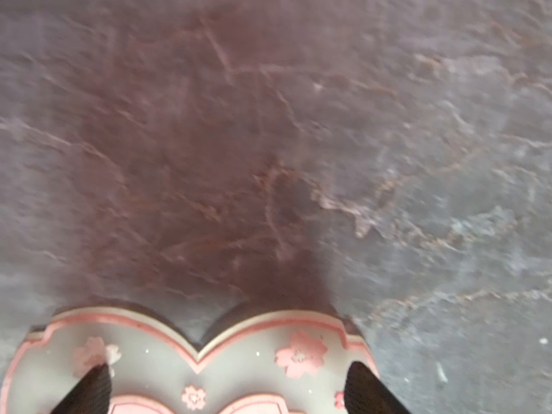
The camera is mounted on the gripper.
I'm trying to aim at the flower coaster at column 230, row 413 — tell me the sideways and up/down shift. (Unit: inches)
0.1 inches right, 0.6 inches down.

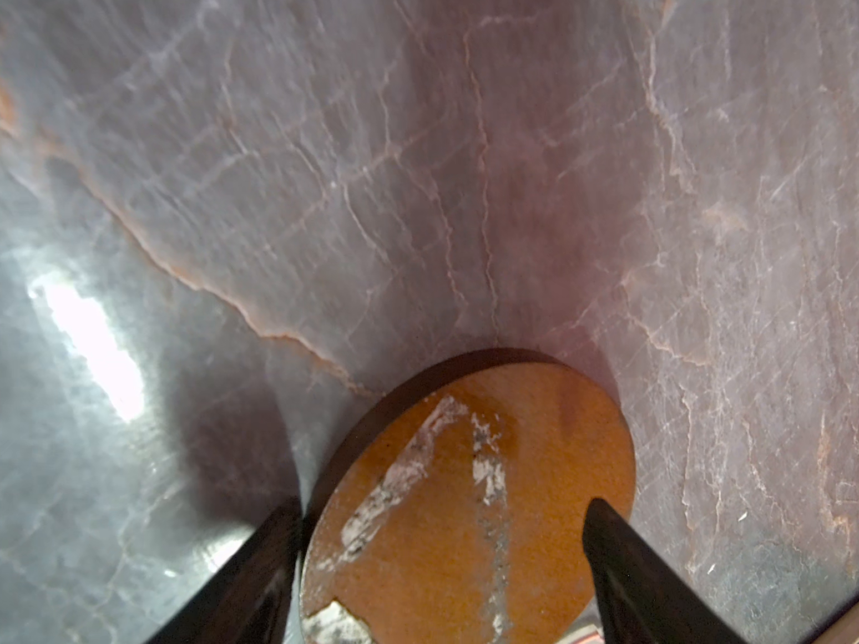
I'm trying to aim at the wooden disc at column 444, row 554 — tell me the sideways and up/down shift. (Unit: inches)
0.1 inches right, 0.6 inches down.

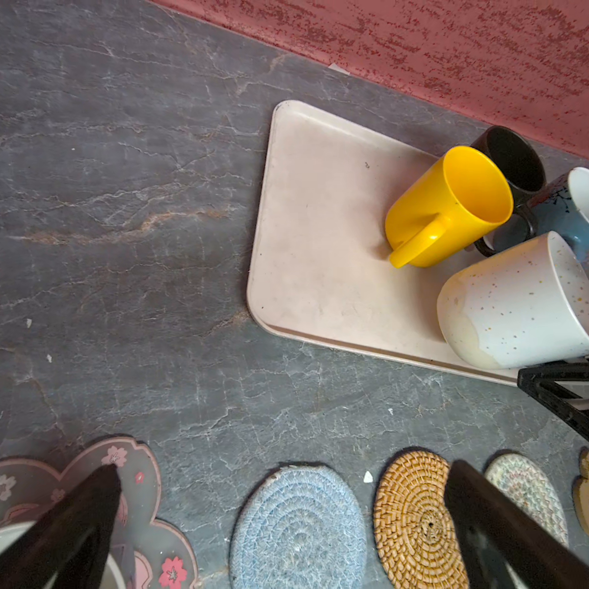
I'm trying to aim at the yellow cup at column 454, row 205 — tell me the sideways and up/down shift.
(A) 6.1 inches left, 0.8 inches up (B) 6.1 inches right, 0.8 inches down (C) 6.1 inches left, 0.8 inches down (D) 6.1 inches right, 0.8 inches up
D

